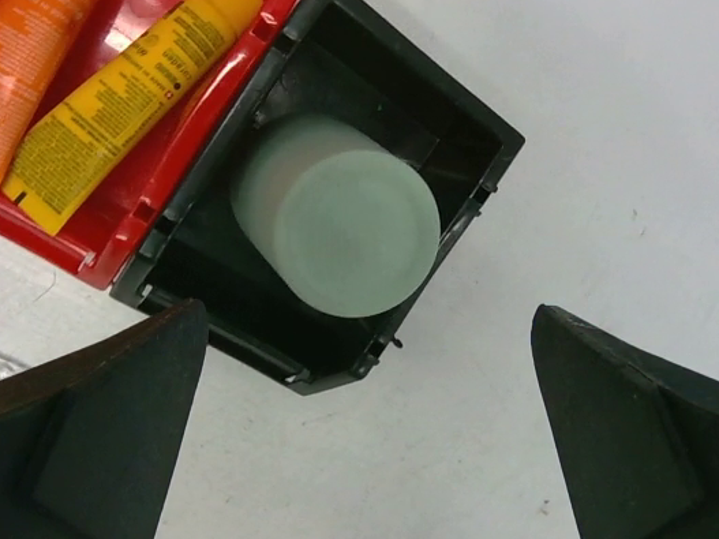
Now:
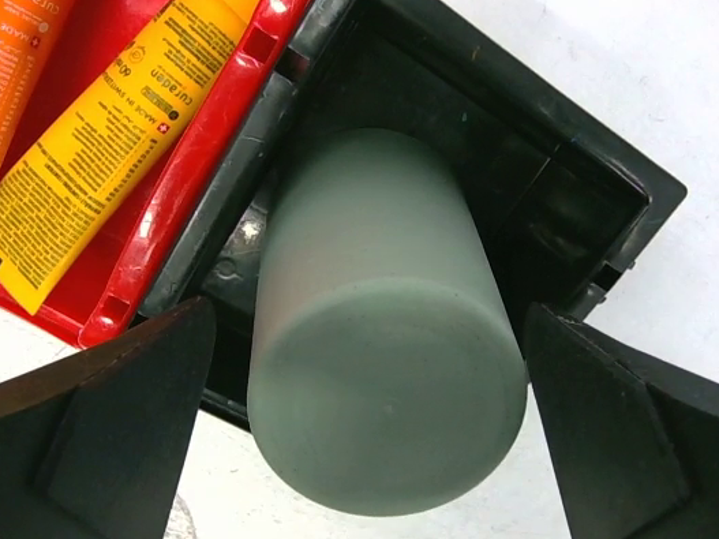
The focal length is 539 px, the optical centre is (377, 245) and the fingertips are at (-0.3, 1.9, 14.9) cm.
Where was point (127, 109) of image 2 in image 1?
[143, 78]
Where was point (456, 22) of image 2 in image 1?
[387, 27]
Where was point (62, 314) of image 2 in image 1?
[70, 244]
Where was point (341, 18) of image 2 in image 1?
[315, 18]
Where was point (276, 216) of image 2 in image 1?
[254, 162]
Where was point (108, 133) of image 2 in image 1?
[126, 95]
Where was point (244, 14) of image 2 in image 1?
[232, 17]
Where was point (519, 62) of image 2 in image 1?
[424, 54]
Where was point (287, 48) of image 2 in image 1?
[281, 32]
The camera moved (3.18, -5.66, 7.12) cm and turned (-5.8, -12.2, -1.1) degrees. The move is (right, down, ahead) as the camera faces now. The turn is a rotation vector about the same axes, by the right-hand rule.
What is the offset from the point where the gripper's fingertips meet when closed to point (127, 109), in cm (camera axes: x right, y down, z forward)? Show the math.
Same point in image 1: (143, 78)
Lens distortion: small
With the camera's turn undone = (143, 78) rotated by (5.8, 12.2, 1.1) degrees = (267, 26)
Parallax in x = 267 − 127 = 140 px
Pixels from centre = 267 − 377 = -110 px
Depth = (focal length × move right − pixels from centre × move ahead) ÷ parallax = (539 × 3.18 − (-110) × 7.12) ÷ 140 = (1714.02 − (-783.2)) ÷ 140 = 2497.22 ÷ 140 = 17.8 cm
Right of the camera = (x − centre x) × depth ÷ focal length = (127 − 377) × 17.8 ÷ 539 = -8.3 cm
Down from the camera = (y − centre y) × depth ÷ focal length = (109 − 245) × 17.8 ÷ 539 = -4.5 cm
Offset = (right, down, depth) − fingertips = (-8.3, -4.5, 17.8) − (-0.3, 1.9, 14.9) = (-8.0, -6.4, 2.9) cm
Between the fingers? no
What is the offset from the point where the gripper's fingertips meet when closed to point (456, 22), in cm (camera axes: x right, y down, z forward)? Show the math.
Same point in image 1: (387, 27)
Lens distortion: small
With the camera's turn undone = (387, 27) rotated by (5.8, 12.2, 1.1) degrees = (513, -46)
Parallax in y = -46 − 22 = -68 px
Pixels from centre = -46 − 245 = -291 px
Depth = (focal length × move down − pixels from centre × move ahead) ÷ parallax = (539 × (-5.66) − (-291) × 7.12) ÷ (-68) = (-3050.74 − (-2071.92)) ÷ (-68) = -978.82 ÷ (-68) = 14.4 cm
Right of the camera = (x − centre x) × depth ÷ focal length = (456 − 377) × 14.4 ÷ 539 = 2.1 cm
Down from the camera = (y − centre y) × depth ÷ focal length = (22 − 245) × 14.4 ÷ 539 = -6.0 cm
Offset = (right, down, depth) − fingertips = (2.1, -6.0, 14.4) − (-0.3, 1.9, 14.9) = (2.4, -7.9, -0.5) cm
Between the fingers? no
